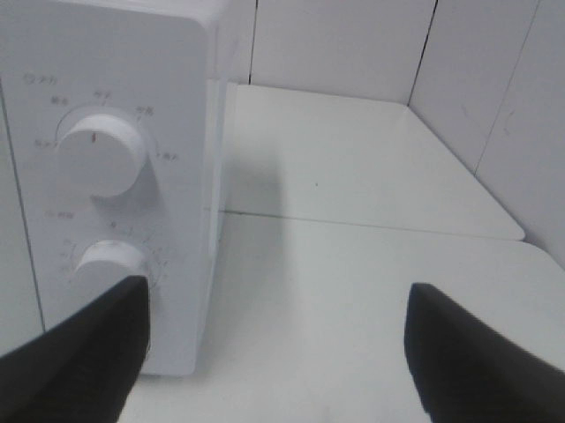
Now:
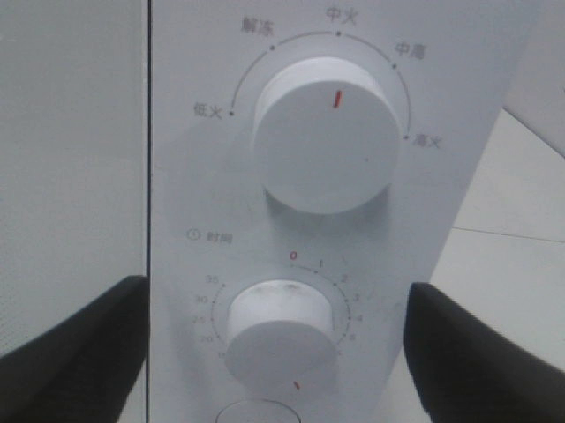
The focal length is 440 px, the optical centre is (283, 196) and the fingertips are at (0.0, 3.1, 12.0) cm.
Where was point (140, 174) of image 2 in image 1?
[12, 180]
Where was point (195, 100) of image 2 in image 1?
[35, 138]
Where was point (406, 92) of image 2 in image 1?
[149, 131]
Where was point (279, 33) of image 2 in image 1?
[71, 104]
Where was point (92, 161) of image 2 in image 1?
out of view
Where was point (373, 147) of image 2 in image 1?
[120, 161]
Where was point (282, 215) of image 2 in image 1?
[99, 201]
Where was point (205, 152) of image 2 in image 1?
[46, 166]
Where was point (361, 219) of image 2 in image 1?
[147, 203]
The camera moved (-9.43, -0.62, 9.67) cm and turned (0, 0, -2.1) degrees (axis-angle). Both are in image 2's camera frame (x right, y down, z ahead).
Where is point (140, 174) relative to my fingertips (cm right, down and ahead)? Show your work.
In image 1: (12, 180)
Lens distortion: small
Corrected for the turn = (12, 180) rotated by (0, 0, 2.1) degrees = (13, 170)
Shift in x = 13 - 140 = -127 px
Pixels from centre = 13 - 283 = -270 px
Depth = (focal length * move right - pixels from centre * move ahead) / shift = (440 * (-9.43) - (-270) * 9.67) / (-127) = (-4149.2 - (-2610.9)) / (-127) = -1538.3 / (-127) = 12.1 cm
Right of the camera = (x - centre x) * depth / focal length = (140 - 283) * 12.1 / 440 = -3.9 cm
Down from the camera = (y - centre y) * depth / focal length = (174 - 196) * 12.1 / 440 = -0.6 cm
From the fingertips = (right, down, depth) - fingertips = (-3.9, -0.6, 12.1) - (0.0, 3.1, 12.0) = (-3.9, -3.7, 0.1) cm
Is that point where the fingertips would close? no
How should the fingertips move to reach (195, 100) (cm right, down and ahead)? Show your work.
In image 1: (35, 138)
Lens distortion: small
Corrected for the turn = (35, 138) rotated by (0, 0, 2.1) degrees = (37, 129)
Shift in x = 37 - 195 = -158 px
Pixels from centre = 37 - 283 = -246 px
Depth = (focal length * move right - pixels from centre * move ahead) / shift = (440 * (-9.43) - (-246) * 9.67) / (-158) = (-4149.2 - (-2378.82)) / (-158) = -1770.38 / (-158) = 11.2 cm
Right of the camera = (x - centre x) * depth / focal length = (195 - 283) * 11.2 / 440 = -2.2 cm
Down from the camera = (y - centre y) * depth / focal length = (100 - 196) * 11.2 / 440 = -2.4 cm
From the fingertips = (right, down, depth) - fingertips = (-2.2, -2.4, 11.2) - (0.0, 3.1, 12.0) = (-2.2, -5.5, -0.8) cm
Is that point where the fingertips would close? no
